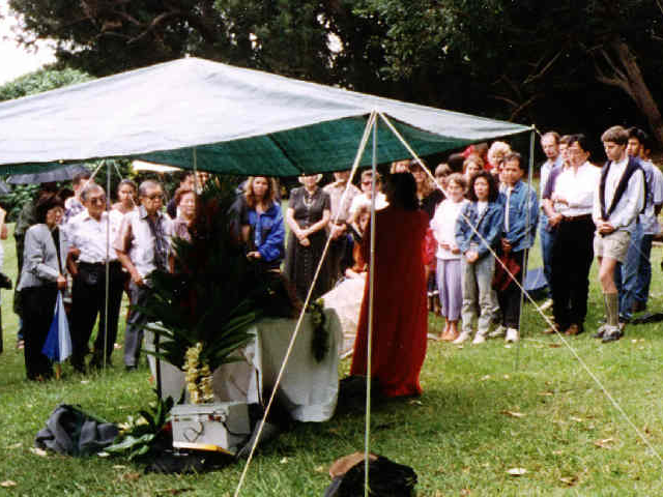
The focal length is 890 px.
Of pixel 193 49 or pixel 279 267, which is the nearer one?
pixel 279 267

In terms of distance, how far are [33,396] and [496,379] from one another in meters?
3.91

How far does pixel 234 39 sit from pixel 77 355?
2207cm

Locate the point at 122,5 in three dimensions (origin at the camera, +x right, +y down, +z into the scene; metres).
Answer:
(-6.82, -8.03, 30.44)

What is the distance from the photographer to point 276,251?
9.64 metres

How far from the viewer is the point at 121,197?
9.58m

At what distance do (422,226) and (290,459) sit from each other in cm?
218

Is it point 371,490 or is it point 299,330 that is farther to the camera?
point 299,330

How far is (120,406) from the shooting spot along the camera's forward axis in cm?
710

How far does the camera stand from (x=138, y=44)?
31.5 metres

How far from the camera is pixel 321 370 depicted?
632 centimetres

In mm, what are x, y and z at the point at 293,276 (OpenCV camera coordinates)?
(-413, 322, 10168)

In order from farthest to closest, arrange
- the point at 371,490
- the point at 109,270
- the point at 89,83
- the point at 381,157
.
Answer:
the point at 109,270 → the point at 381,157 → the point at 89,83 → the point at 371,490

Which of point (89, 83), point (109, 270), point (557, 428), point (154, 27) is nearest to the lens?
point (557, 428)

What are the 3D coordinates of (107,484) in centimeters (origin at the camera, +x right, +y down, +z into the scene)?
(-125, 132, 518)

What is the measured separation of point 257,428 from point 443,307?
4043 millimetres

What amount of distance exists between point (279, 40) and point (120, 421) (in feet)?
66.9

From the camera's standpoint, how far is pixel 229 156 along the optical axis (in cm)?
832

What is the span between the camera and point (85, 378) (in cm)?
869

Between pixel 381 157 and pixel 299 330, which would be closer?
pixel 299 330

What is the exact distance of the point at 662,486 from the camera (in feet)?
14.0

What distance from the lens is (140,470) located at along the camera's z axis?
5429mm

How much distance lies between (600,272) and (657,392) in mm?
2291
